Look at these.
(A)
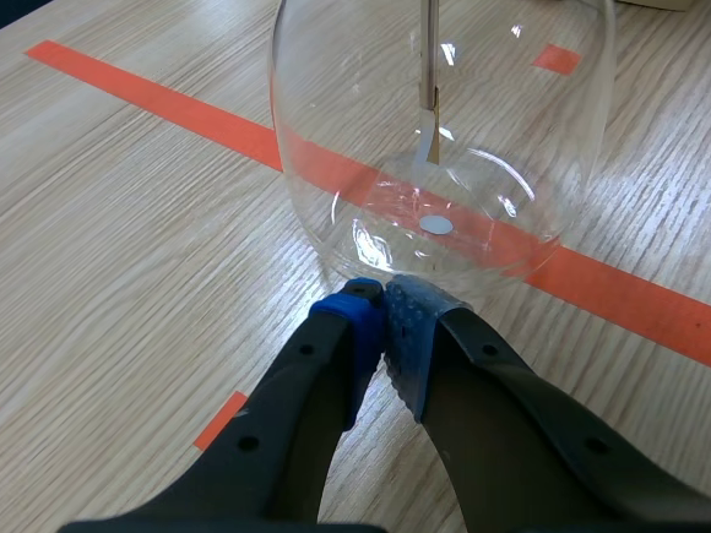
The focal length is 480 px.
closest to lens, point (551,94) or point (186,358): Point (186,358).
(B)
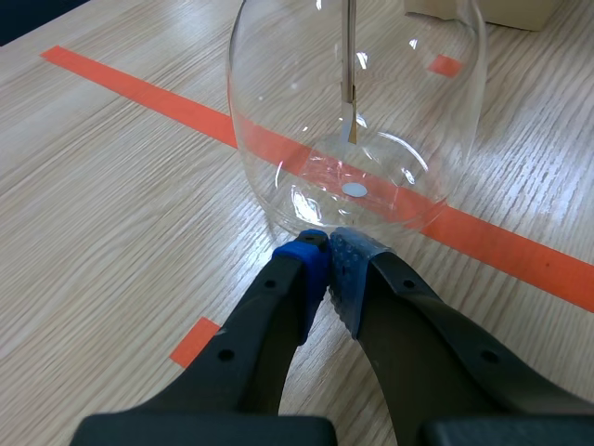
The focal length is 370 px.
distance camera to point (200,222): 18.1 centimetres.
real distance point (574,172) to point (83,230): 24.2 centimetres.
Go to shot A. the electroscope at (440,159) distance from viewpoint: 19.9 centimetres.
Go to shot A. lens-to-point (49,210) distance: 22.2 centimetres.
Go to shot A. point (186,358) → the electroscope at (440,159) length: 12.4 centimetres.
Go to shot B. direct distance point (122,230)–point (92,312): 4.4 centimetres.
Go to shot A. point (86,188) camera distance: 22.7 centimetres.
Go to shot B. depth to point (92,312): 16.0 centimetres.
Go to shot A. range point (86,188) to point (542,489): 23.2 centimetres.
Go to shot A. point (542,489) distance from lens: 6.9 centimetres.
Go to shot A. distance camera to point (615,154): 18.7 centimetres.
